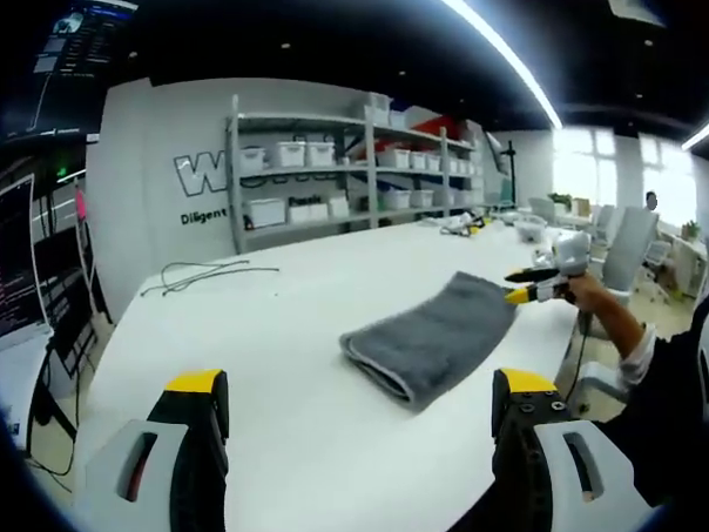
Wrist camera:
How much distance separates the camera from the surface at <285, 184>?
2.80 metres.

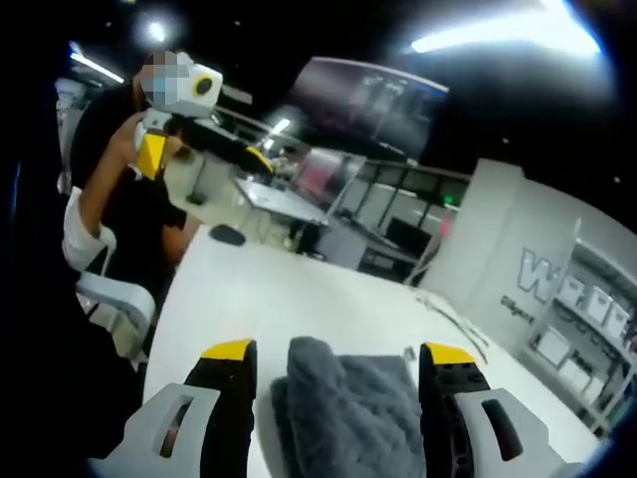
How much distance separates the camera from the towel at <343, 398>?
0.15 metres.

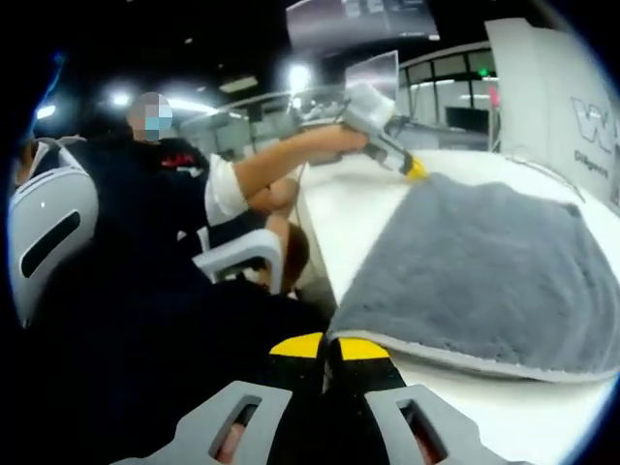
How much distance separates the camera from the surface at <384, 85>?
0.54 metres.

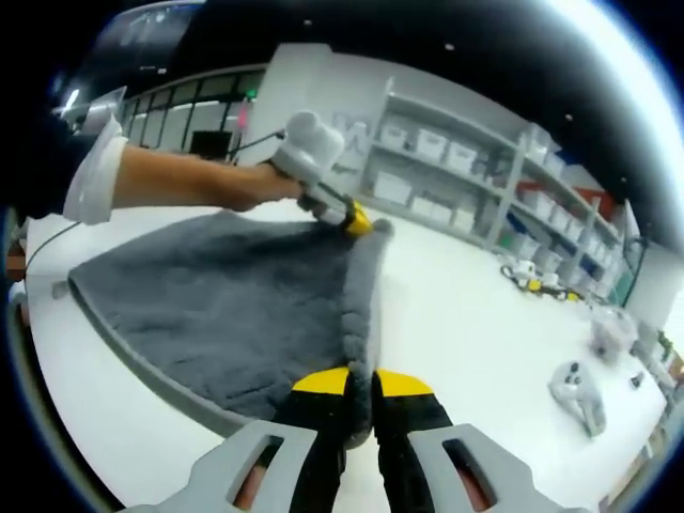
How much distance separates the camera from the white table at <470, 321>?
0.31 metres.

